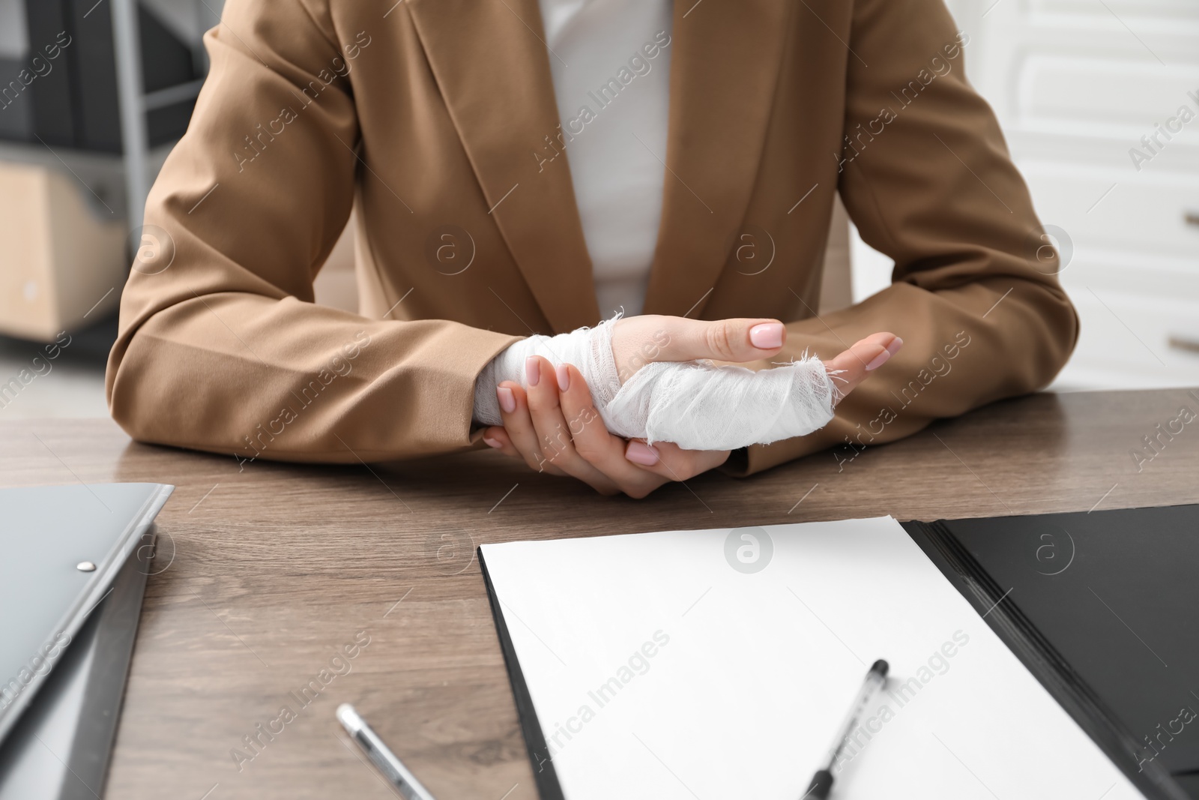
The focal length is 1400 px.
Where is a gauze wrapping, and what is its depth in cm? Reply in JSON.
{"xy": [673, 395], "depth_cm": 67.5}
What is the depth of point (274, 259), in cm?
83.2
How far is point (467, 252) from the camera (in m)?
0.911
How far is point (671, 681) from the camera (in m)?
0.547
